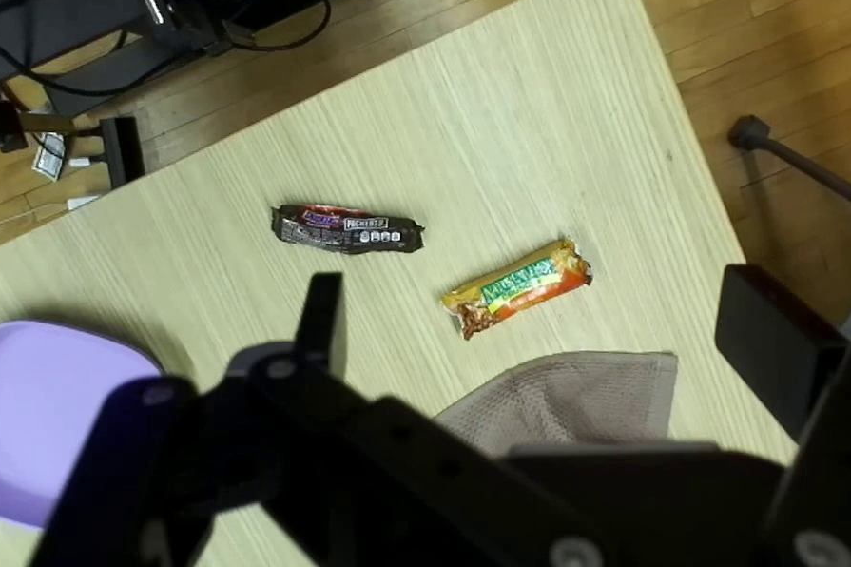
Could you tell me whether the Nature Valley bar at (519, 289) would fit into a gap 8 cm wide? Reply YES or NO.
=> YES
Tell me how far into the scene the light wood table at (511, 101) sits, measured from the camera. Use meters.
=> About 0.591 m
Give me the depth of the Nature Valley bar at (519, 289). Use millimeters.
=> About 592 mm
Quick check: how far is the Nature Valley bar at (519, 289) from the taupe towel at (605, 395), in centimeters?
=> About 13.7 cm
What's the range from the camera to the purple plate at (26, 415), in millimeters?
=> About 616 mm
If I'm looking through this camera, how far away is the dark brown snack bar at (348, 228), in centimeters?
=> About 57.8 cm
